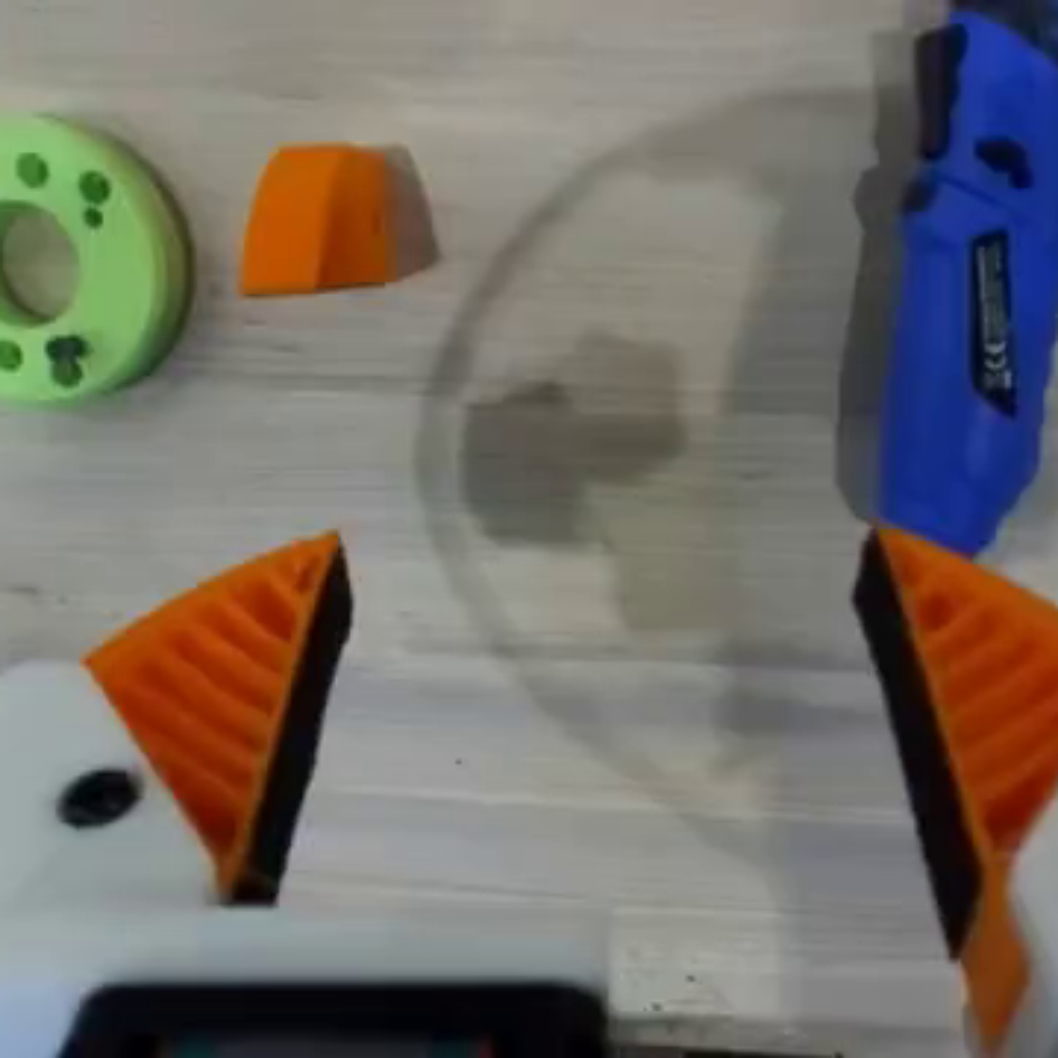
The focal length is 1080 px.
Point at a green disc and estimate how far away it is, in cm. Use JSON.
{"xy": [1, 166], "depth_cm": 32.2}
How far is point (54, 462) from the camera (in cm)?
36.5
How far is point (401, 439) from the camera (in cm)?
35.7
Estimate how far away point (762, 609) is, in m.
0.366
